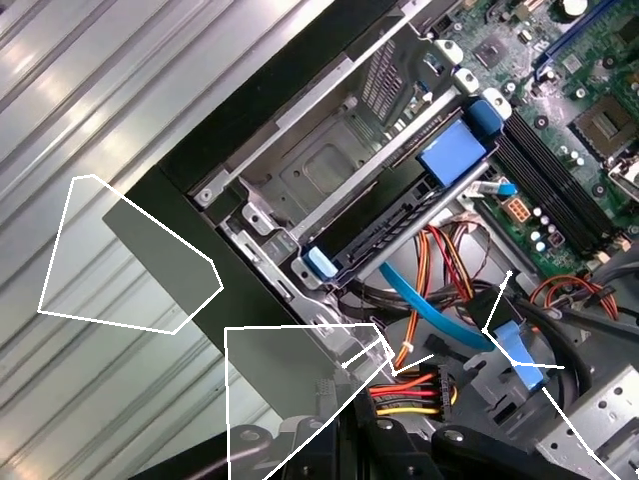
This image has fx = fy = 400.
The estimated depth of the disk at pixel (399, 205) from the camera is 195 mm.
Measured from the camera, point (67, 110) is 347 mm away.
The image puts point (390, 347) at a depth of 347 mm.
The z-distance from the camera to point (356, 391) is 137 mm.
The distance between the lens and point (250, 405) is 354 mm.
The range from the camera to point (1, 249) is 352 mm.
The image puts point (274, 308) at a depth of 177 mm.
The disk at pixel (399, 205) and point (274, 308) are 78 mm apart.
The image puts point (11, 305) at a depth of 354 mm.
